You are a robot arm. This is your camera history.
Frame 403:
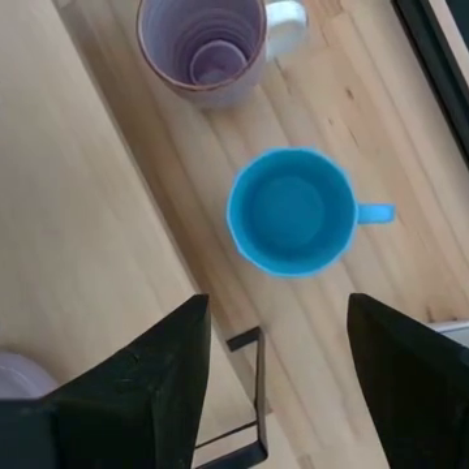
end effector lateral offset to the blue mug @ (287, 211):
2.6 cm right
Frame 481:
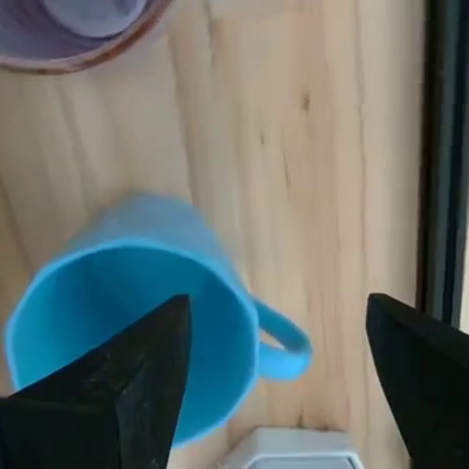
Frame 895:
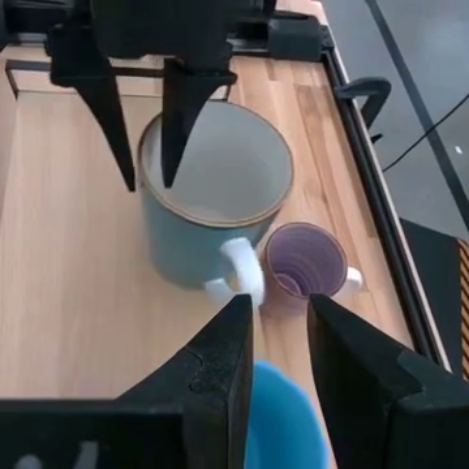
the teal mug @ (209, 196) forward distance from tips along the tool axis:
16.2 cm
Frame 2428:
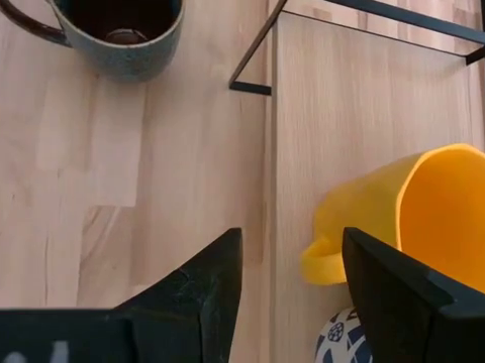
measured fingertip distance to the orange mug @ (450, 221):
14.5 cm
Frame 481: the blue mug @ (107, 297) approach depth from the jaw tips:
11.1 cm
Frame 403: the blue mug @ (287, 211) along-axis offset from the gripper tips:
26.5 cm
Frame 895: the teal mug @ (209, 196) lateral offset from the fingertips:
3.3 cm left
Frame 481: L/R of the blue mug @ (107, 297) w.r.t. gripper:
left
